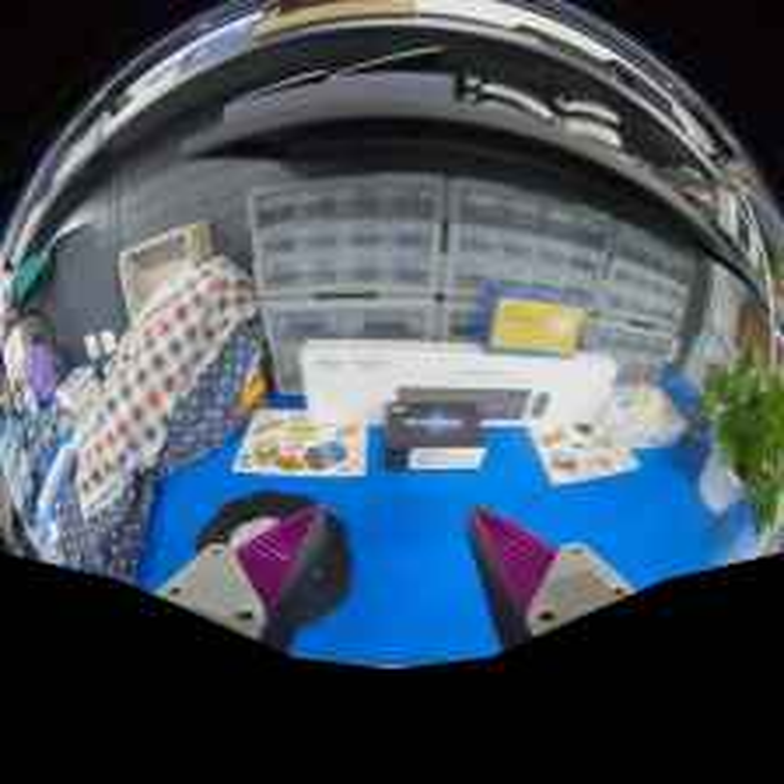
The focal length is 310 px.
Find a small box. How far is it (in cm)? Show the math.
Location: (428, 435)
Edge pixels: (386, 435), (484, 435)
Size in pixels = 484 − 386 = 98 px
True size ≈ 14.2 cm
Distance = focal length × true size / size in pixels = 310 × 14.2 / 98 = 44.9 cm
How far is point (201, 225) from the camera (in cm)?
46.7
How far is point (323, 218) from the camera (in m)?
0.383
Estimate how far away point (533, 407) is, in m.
0.487
